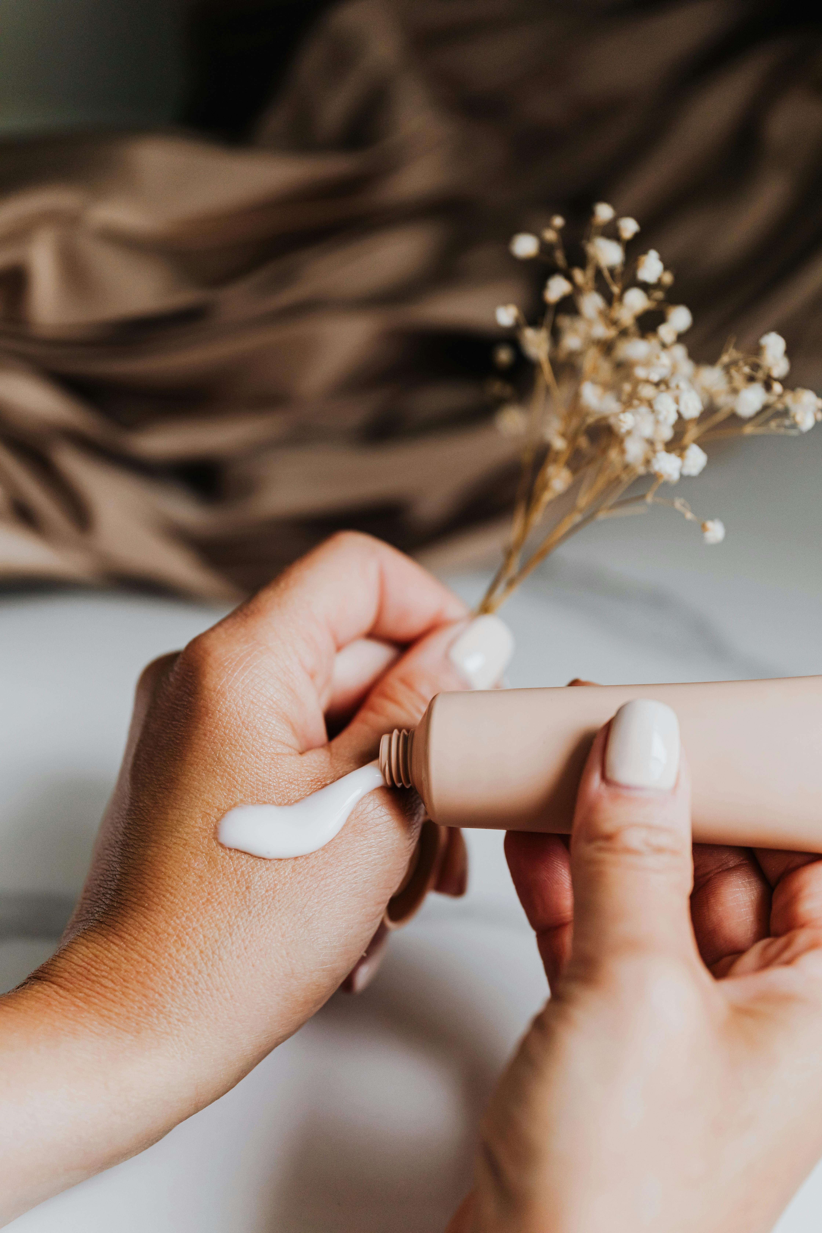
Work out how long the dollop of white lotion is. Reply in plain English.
I make the dollop of white lotion about 32 millimetres.
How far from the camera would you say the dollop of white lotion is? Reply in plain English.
That's 227 millimetres.
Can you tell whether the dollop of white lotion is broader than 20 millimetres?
No.
